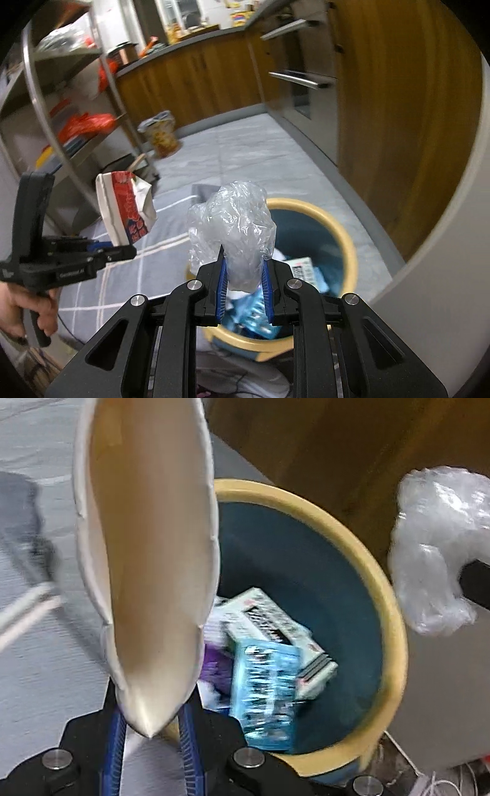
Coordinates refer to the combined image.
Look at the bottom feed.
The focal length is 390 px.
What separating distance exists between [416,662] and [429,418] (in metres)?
0.321

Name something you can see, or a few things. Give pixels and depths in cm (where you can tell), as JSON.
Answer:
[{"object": "squashed paper cup", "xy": [147, 553]}, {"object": "trash bin", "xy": [389, 621], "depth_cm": 34.1}]

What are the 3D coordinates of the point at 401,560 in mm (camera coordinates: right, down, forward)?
(68, -15, 155)

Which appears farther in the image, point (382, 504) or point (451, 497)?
point (382, 504)

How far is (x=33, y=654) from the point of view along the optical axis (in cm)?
22.9

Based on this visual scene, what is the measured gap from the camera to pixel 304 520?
14.62 inches

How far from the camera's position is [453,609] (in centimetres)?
16.7

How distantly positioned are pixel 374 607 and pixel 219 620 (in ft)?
0.495

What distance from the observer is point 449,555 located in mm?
152

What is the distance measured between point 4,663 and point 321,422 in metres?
0.517

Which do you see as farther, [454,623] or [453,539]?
[454,623]

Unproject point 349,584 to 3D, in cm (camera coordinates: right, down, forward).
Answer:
(10.7, -1.2, 37.9)

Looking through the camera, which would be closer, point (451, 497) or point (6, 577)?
point (451, 497)

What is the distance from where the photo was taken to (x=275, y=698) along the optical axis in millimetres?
335

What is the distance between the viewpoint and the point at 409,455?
47.0 cm

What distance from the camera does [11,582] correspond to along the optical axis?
0.247 metres

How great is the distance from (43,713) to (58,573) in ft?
1.162

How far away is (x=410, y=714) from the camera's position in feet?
1.799
